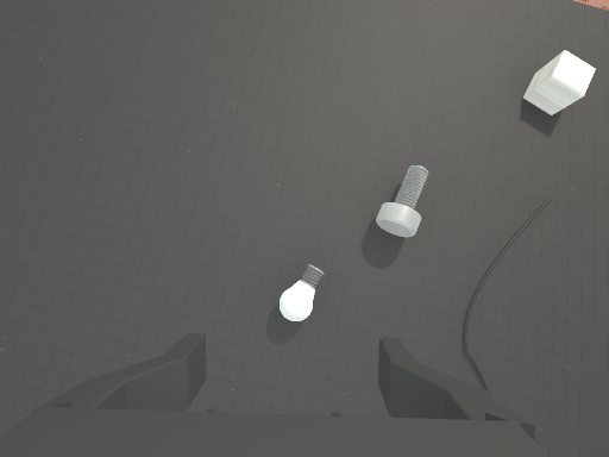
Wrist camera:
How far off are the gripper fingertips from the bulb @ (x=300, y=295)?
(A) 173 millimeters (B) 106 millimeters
B
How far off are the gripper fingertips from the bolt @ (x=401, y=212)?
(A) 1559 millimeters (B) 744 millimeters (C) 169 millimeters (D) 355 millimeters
C
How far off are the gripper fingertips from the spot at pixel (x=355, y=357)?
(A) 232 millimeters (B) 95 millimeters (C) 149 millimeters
C
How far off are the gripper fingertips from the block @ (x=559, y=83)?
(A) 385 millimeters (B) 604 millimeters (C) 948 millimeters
A
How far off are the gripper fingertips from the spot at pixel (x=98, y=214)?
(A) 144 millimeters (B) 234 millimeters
B
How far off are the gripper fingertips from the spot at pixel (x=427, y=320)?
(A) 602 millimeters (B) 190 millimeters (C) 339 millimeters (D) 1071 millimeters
B
